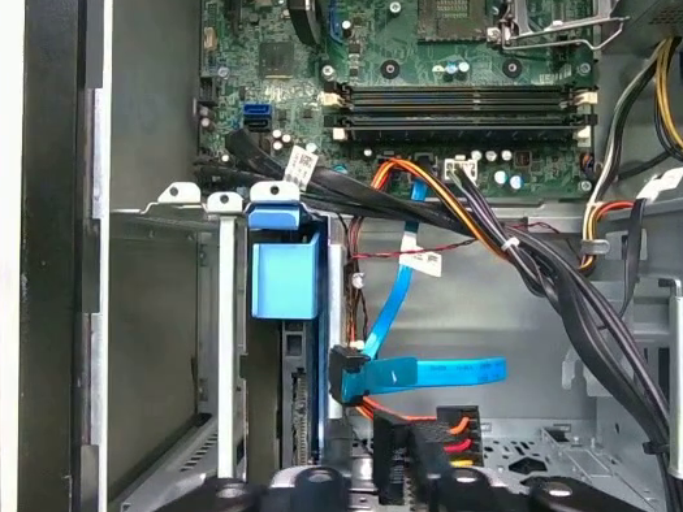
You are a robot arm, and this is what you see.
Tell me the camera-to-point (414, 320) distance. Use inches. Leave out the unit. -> 13.2
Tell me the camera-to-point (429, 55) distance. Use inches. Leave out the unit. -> 12.5
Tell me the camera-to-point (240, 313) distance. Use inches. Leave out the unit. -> 7.5
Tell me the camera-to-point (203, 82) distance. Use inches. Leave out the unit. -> 12.6
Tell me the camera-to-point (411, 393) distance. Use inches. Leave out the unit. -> 13.2
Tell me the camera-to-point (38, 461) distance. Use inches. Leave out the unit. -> 6.7
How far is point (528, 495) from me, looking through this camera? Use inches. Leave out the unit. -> 4.4
